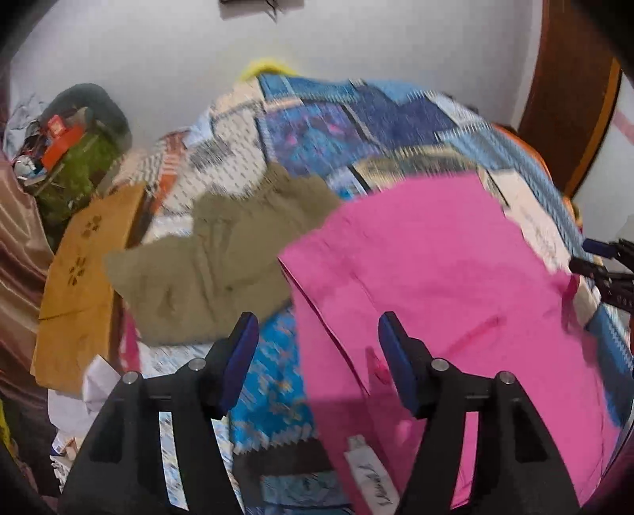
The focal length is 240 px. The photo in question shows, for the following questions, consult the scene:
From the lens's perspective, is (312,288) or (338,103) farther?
(338,103)

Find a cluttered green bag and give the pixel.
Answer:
(79, 159)

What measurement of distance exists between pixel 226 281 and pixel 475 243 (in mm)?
296

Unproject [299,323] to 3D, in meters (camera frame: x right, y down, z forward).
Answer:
(-0.016, 0.058, 0.204)

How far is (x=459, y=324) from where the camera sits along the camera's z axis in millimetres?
152

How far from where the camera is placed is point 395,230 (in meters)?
0.217

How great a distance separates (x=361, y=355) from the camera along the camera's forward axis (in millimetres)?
153

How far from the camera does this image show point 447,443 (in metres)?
0.040

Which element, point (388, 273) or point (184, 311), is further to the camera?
point (184, 311)

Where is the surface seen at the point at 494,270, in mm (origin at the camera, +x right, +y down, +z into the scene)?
(170, 14, 189)

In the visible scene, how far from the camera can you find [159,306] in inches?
9.53

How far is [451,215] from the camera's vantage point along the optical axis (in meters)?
0.232

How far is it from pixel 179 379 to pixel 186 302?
22.9cm

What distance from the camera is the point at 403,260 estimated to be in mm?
198

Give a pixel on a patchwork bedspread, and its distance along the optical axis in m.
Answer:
[317, 127], 0.441 m

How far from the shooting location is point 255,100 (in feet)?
1.498

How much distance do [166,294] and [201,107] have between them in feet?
4.174

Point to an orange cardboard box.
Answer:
[83, 277]

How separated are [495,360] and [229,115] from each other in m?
0.606

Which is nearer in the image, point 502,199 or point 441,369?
point 441,369
